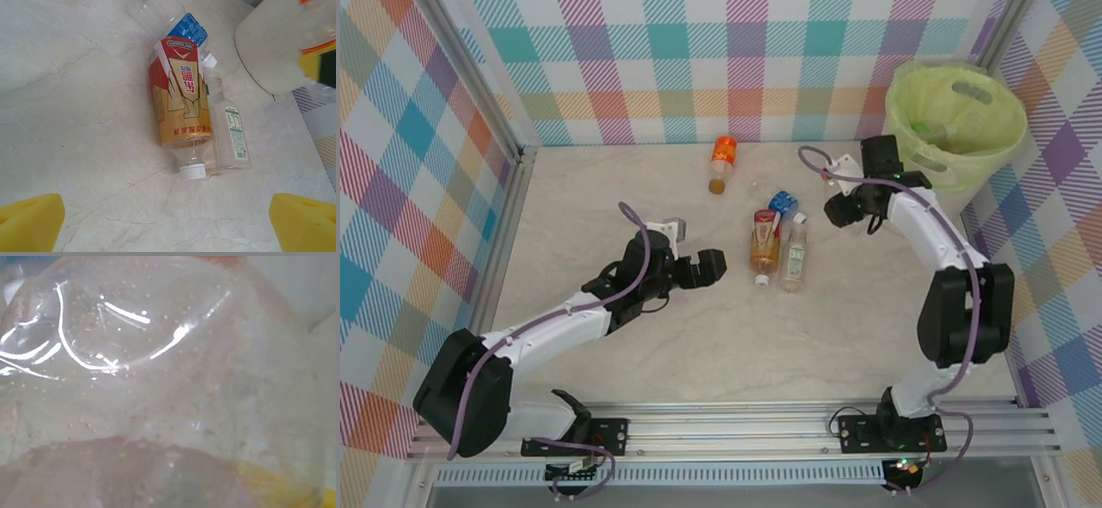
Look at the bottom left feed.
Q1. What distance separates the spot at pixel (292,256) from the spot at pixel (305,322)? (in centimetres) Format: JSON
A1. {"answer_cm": 5.5}

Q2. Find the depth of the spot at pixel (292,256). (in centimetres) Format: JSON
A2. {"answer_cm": 28.2}

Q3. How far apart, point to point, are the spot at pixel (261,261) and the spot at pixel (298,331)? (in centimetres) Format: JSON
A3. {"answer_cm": 6.1}

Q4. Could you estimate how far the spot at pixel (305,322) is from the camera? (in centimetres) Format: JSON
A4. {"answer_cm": 28.3}

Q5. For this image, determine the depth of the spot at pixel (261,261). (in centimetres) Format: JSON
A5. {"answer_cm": 27.4}

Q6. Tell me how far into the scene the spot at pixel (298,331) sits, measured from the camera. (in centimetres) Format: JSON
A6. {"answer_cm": 27.8}

